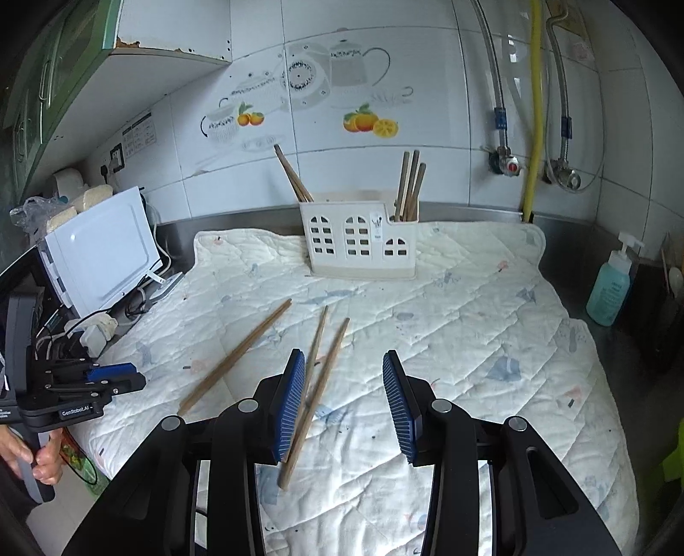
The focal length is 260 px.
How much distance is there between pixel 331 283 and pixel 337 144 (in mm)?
261

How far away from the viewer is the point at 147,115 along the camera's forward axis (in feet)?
1.466

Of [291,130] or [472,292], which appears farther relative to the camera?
[291,130]

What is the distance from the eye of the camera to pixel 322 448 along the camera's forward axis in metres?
0.210

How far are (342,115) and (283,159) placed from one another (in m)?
0.151

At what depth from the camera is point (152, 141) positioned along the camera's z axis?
1.610 feet

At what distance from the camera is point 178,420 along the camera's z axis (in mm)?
64

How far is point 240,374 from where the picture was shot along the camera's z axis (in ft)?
0.966

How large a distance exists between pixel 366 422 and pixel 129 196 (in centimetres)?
69.9

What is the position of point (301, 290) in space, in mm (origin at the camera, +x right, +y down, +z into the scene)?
(-68, -1, 447)

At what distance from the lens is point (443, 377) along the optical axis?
0.860 feet

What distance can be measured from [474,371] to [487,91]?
46.0cm

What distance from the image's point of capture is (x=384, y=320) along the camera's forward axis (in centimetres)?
35.7

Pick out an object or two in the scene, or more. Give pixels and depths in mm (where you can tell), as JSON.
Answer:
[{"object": "white appliance", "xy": [100, 252]}, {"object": "blue soap bottle", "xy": [611, 286]}, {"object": "yellow hose", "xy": [537, 111]}, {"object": "white utensil holder", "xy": [358, 243], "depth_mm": 425}]

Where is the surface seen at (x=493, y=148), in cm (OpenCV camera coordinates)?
(27.6, -25.8, 36.8)

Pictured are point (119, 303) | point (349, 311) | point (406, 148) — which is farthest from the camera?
point (119, 303)

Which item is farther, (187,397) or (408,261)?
(408,261)

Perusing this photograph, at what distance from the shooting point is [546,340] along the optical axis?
0.892 ft
